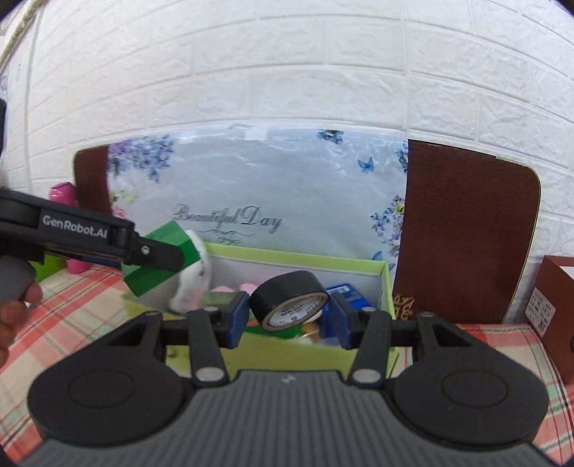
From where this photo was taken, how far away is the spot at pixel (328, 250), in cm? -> 34.3 cm.
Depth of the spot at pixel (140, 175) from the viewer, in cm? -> 38.4 cm.
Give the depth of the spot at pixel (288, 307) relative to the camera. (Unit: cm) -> 13.7 cm.
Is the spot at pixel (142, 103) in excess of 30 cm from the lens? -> Yes.
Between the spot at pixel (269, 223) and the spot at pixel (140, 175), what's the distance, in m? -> 0.235 m.
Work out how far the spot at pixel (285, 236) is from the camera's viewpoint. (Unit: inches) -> 13.9 in.
